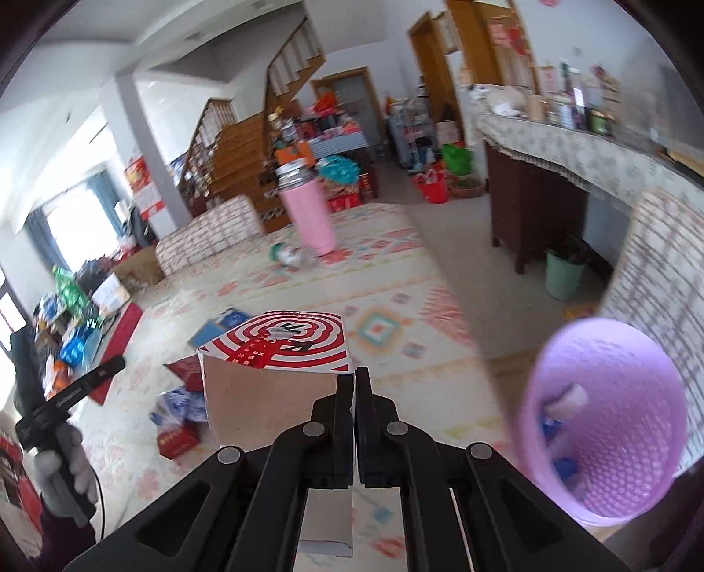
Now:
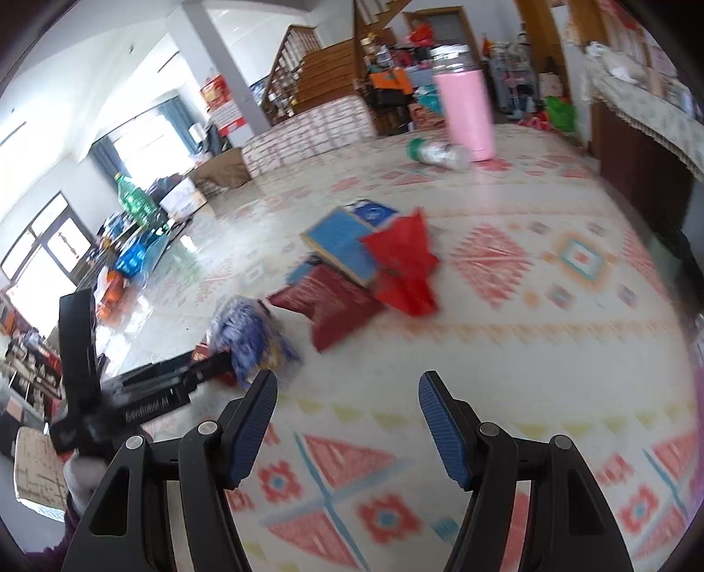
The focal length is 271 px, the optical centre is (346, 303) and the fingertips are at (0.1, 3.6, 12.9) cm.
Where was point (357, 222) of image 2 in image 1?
[220, 332]
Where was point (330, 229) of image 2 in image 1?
[204, 339]
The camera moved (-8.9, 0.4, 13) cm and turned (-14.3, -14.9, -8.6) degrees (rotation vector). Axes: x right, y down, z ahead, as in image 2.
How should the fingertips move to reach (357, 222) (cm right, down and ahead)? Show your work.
Same point in image 1: (220, 332)
Lens distortion: too large to triangulate
Depth ≈ 25.0 cm
Right of the camera ≈ 1.0 cm
Down from the camera ≈ -7.7 cm
Offset = (right, down, depth) - fingertips = (1.0, -7.7, 25.0) - (0.1, 3.6, 12.9) = (0.9, -11.3, 12.1) cm
Between the fingers? no
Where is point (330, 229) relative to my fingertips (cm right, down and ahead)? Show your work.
Same point in image 1: (204, 339)
Lens distortion: too large to triangulate
Depth ≈ 25.0 cm
Right of the camera ≈ -1.6 cm
Down from the camera ≈ -7.0 cm
Offset = (right, down, depth) - fingertips = (-1.6, -7.0, 25.0) - (0.1, 3.6, 12.9) = (-1.7, -10.6, 12.1) cm
Between the fingers? no
